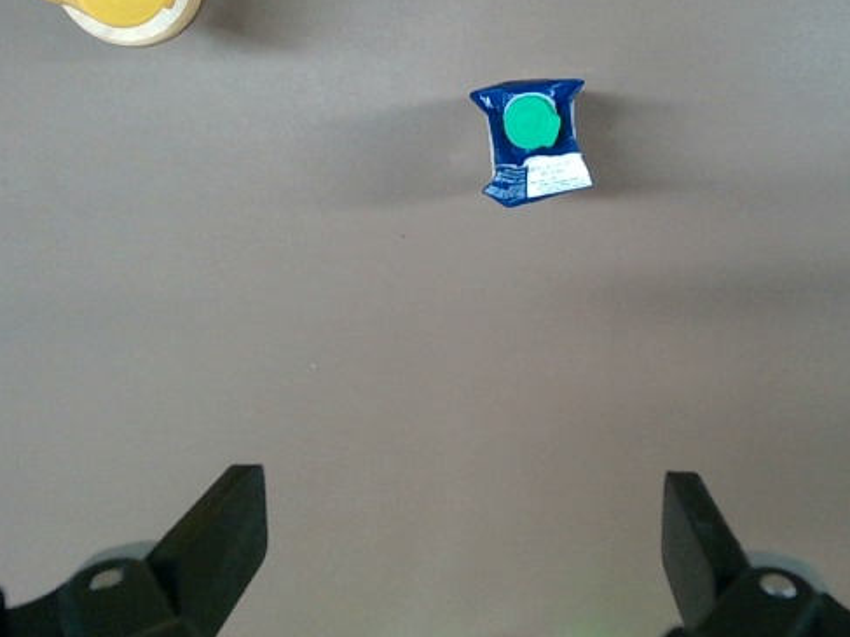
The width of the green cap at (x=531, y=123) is 3.4 centimetres.
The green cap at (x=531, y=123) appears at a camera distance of 39.3 centimetres.
